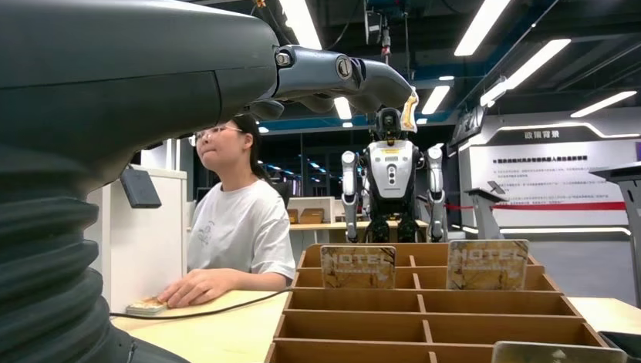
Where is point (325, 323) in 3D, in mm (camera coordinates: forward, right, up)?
(217, 3, -92)

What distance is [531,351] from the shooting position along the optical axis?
14.5cm

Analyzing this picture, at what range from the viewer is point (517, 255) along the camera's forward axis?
0.225m

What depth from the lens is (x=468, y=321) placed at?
8.08 inches

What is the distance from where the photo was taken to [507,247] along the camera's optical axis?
0.225m

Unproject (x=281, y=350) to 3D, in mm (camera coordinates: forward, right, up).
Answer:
(195, -23, -99)

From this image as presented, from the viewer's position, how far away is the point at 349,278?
0.235 meters

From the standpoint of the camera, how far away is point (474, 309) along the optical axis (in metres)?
0.228

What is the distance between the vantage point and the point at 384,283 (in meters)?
0.234

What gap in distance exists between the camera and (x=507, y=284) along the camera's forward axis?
0.229m

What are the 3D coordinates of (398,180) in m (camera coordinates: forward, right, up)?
(1.999, 0.464, 0.005)

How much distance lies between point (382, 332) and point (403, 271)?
0.055 metres

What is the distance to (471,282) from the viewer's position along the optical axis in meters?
0.233
